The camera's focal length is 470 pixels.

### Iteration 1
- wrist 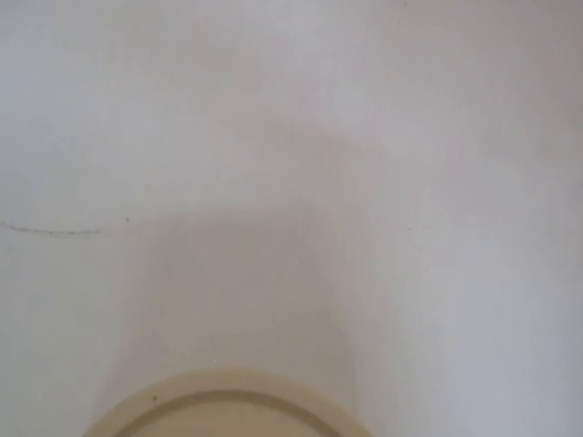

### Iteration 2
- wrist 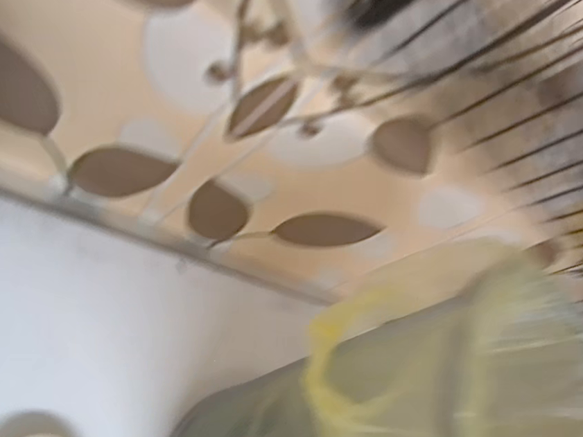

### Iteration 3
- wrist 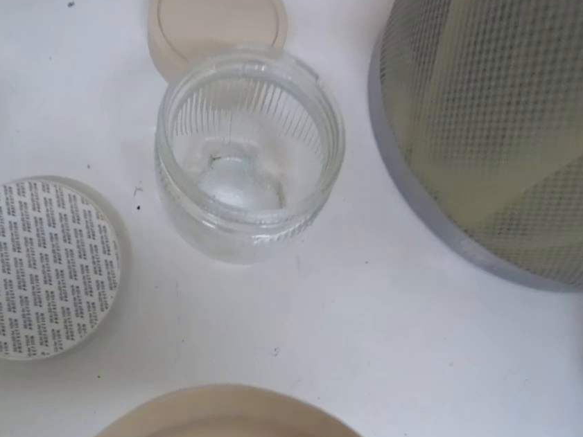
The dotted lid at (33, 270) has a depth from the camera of 20.5cm.
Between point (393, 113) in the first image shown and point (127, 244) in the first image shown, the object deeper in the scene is point (393, 113) in the first image shown.
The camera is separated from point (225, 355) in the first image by 12.0cm.
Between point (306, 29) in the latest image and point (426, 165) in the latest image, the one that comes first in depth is point (426, 165) in the latest image.
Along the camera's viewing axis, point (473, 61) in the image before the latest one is 33.7cm out.
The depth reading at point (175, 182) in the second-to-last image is 41.9cm.
